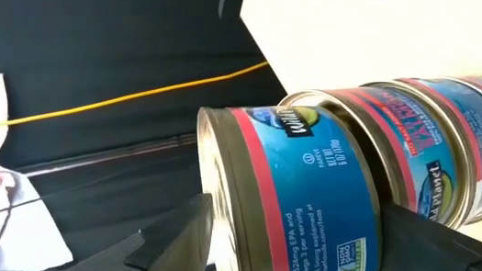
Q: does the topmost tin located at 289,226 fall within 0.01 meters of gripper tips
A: no
